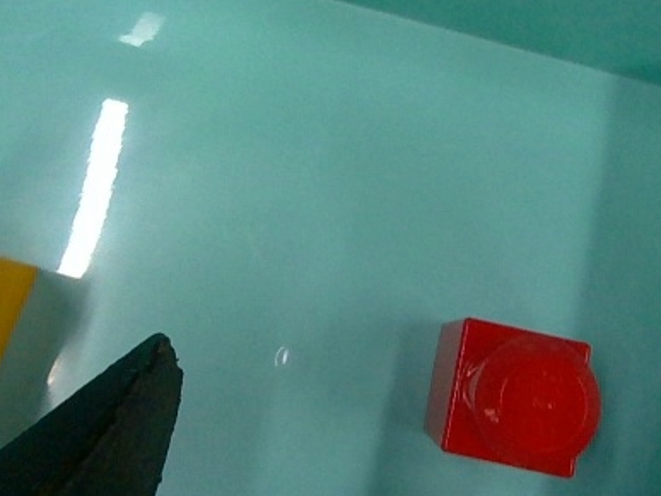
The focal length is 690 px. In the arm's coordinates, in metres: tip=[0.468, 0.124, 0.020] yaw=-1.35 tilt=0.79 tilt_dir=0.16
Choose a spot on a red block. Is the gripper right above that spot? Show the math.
Red block: pixel (514, 395)
Going straight down, the gripper lands at: (407, 387)
Offset right in the image ~ 0.017 m
Offset up in the image ~ -0.003 m
Image right, in the arm's axes = (cos(yaw), sin(yaw)) = (cos(-1.35), sin(-1.35)) = (0.219, -0.976)
Image up, in the arm's axes = (-sin(yaw), cos(yaw)) = (0.976, 0.219)
Move = offset right * image right + offset up * image up = 0.017 * (0.219, -0.976) + (-0.003) * (0.976, 0.219) = (0.001, -0.017) m
New position = tip + move = (0.468, 0.124) + (0.001, -0.017) = (0.469, 0.107) m
Distance to move = sqrt(0.001**2 + (-0.017)**2) = 0.017 m
Lined up (within 0.02 m)? 0.017 < 0.02, so yes
